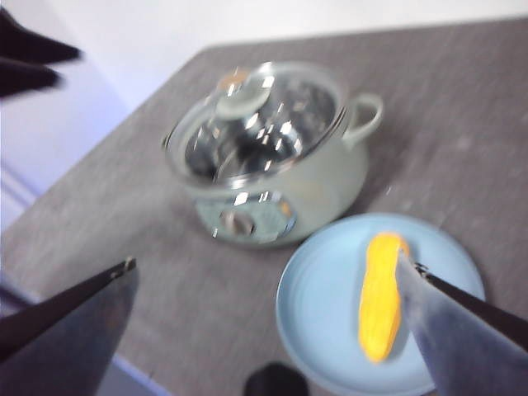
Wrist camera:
1. In the gripper's frame of reference, is the light-blue plate at pixel (322, 280) up or down from the jaws' axis, and how much?
In the end effector frame, the vertical misalignment between the approach axis and the light-blue plate at pixel (322, 280) is 0.170 meters down.
2. How big a vertical shift, in the gripper's own frame, aims the gripper at the corn at pixel (380, 297)?
In the gripper frame, the corn at pixel (380, 297)'s up/down displacement from the approach line is 0.144 meters down.
3. quick check: the light-blue plate at pixel (322, 280) left or right of the tool tip
To reach the light-blue plate at pixel (322, 280), the hand has to go right.
4. Would the gripper have to move left or right to meet the corn at pixel (380, 297)?
In this image, the corn at pixel (380, 297) sits on the gripper's right.
